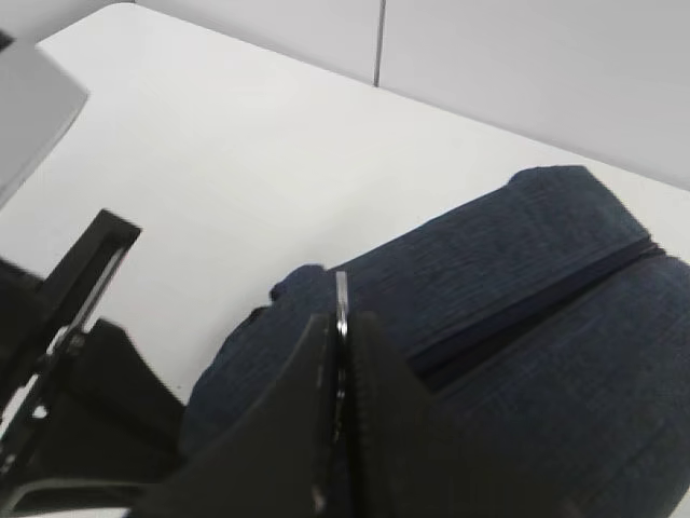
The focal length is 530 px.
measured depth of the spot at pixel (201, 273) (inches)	19
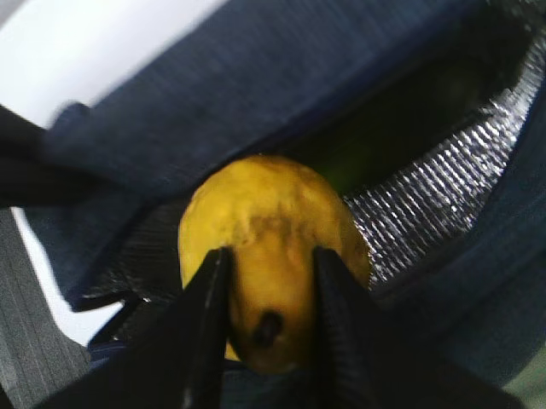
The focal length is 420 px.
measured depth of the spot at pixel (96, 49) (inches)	18
